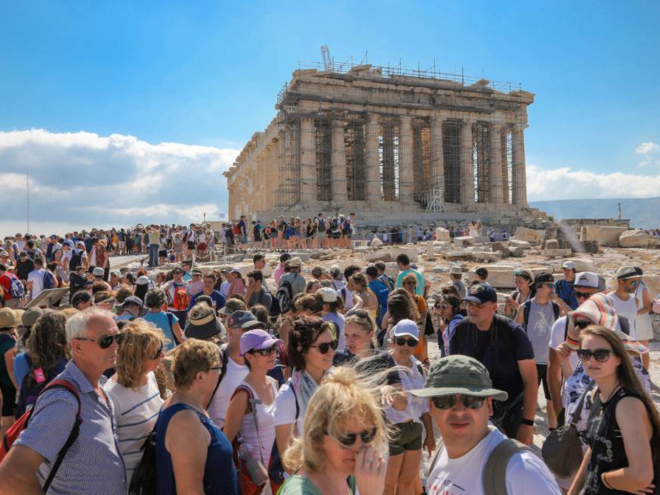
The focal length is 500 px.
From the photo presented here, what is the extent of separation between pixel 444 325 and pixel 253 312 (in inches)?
97.8

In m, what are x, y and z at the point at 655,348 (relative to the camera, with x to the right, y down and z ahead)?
(6.10, 1.89, 9.38)

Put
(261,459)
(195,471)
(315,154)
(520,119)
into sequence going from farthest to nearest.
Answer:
(520,119)
(315,154)
(261,459)
(195,471)

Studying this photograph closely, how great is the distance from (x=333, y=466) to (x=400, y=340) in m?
1.94

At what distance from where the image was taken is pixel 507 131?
136ft

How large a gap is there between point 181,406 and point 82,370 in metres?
0.57

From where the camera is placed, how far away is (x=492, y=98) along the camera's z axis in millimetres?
39705

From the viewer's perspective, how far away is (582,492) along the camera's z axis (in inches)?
100

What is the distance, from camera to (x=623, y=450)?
2.39m

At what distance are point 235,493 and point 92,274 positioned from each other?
9461mm

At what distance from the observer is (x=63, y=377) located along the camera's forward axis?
250 cm

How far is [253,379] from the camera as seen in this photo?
3176 mm

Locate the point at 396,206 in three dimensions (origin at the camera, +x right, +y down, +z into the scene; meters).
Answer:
(4.85, -3.00, 36.71)

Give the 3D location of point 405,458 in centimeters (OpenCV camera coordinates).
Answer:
(52, 146, 348)

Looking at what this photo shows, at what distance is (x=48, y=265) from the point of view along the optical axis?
10196 millimetres

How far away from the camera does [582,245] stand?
767 inches

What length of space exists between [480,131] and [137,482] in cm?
4313

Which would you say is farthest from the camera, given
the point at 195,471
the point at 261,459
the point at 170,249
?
the point at 170,249

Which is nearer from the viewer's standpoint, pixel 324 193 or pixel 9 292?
pixel 9 292

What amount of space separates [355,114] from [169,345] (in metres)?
33.3

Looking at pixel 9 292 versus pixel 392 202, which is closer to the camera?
pixel 9 292

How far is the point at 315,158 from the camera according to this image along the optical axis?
34.6 m

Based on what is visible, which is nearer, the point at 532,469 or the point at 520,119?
the point at 532,469
